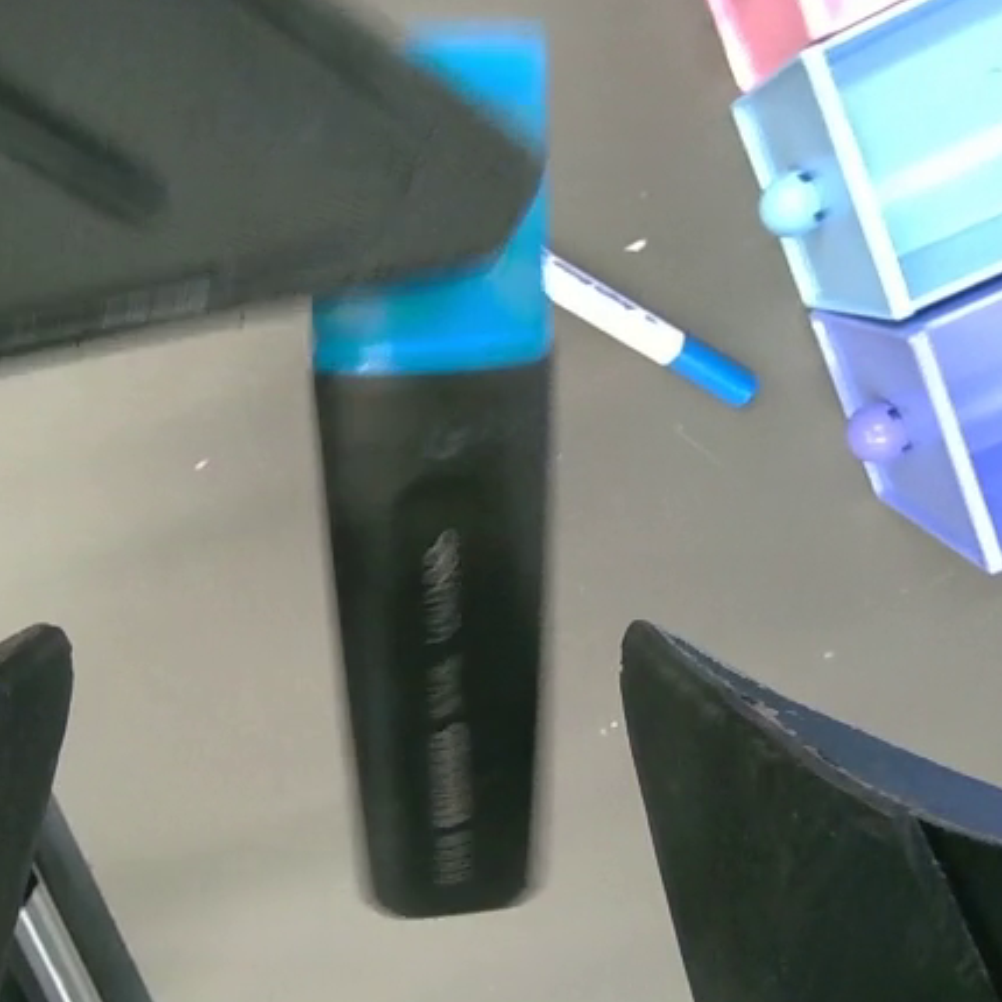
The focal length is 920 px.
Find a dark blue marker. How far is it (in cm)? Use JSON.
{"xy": [432, 369], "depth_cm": 9.6}
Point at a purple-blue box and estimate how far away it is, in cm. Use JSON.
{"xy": [977, 399], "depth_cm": 30.9}
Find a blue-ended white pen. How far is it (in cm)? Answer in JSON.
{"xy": [588, 299], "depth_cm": 31.4}
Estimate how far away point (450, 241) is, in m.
0.09
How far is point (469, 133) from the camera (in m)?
0.09
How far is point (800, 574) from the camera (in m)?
0.34
